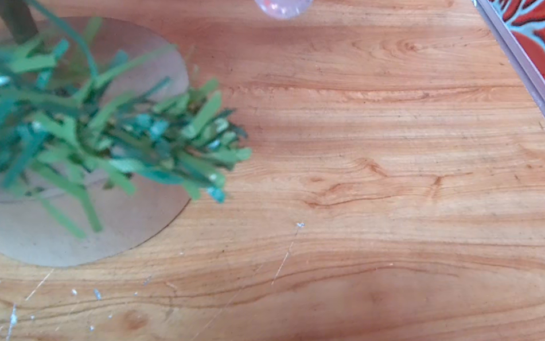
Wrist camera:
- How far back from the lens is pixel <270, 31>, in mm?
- 296 mm
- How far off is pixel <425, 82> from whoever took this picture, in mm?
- 270 mm
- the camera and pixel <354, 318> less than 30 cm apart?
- Yes
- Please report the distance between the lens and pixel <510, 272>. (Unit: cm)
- 18.8 cm
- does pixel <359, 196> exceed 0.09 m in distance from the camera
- Yes
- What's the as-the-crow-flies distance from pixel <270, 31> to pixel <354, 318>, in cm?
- 20.6 cm
